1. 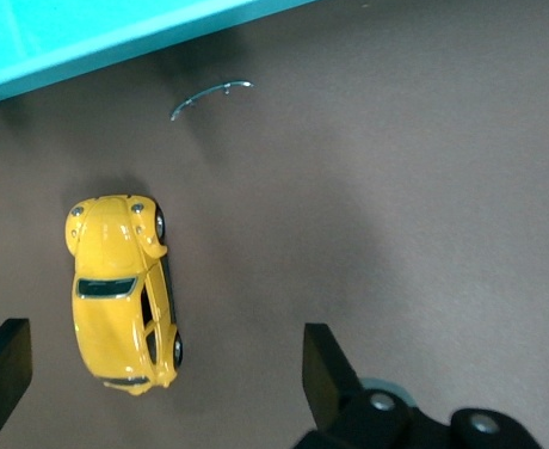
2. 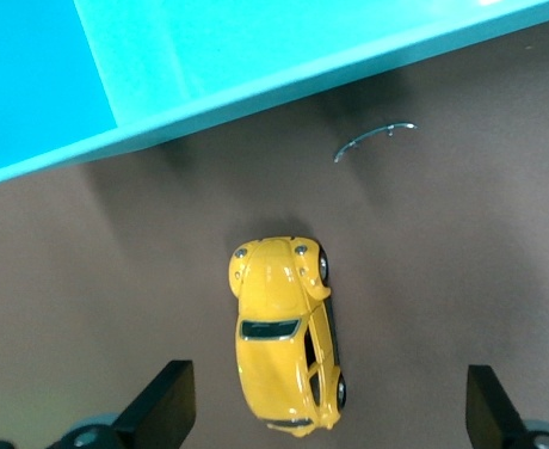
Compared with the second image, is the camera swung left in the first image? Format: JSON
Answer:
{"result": "no"}
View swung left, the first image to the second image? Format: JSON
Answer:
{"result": "yes"}
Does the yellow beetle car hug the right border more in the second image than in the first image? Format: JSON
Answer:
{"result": "yes"}
